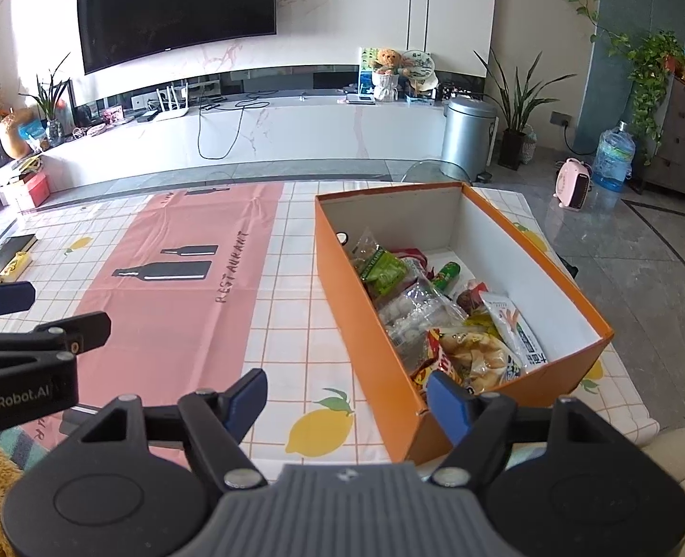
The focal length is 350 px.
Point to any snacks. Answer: (449, 314)
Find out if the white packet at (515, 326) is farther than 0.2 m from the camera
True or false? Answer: true
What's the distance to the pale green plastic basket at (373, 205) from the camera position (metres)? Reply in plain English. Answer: I don't see the pale green plastic basket anywhere in the frame.
